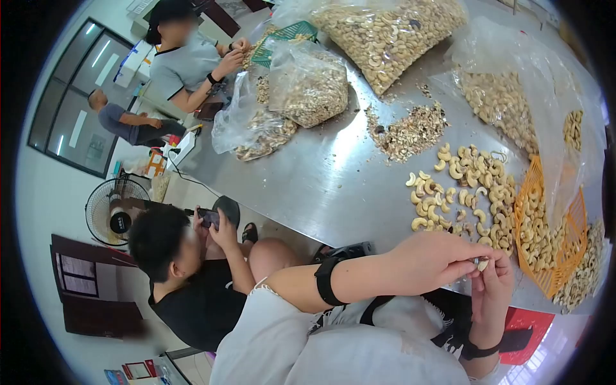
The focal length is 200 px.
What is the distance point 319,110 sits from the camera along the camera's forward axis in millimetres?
379

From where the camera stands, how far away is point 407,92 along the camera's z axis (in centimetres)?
36.1

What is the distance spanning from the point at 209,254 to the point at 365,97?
3.024ft

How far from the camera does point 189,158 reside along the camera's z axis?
2.252ft

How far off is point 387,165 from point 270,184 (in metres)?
0.253

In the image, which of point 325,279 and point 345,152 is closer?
point 325,279

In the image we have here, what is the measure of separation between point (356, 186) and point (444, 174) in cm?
16.8

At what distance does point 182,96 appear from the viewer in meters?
0.631

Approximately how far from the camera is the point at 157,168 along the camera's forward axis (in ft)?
6.774

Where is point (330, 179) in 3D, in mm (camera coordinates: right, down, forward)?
(25, -26, 378)

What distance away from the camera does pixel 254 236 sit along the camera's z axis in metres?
1.258

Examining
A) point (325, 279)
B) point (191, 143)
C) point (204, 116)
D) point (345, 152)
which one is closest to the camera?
point (325, 279)

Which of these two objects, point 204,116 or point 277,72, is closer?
point 277,72

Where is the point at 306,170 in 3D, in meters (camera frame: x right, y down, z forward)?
(-0.022, -0.047, 0.407)

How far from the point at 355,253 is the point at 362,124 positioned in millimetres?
259

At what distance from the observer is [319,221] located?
0.368 m

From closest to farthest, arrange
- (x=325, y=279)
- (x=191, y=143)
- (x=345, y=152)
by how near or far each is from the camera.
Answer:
1. (x=325, y=279)
2. (x=345, y=152)
3. (x=191, y=143)

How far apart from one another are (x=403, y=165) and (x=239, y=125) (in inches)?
12.94

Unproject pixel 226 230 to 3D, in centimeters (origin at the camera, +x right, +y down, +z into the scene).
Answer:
(-30.4, 12.2, 60.4)

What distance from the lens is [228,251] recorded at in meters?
0.608

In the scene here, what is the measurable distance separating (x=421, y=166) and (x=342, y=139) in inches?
6.50

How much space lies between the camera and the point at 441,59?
378mm
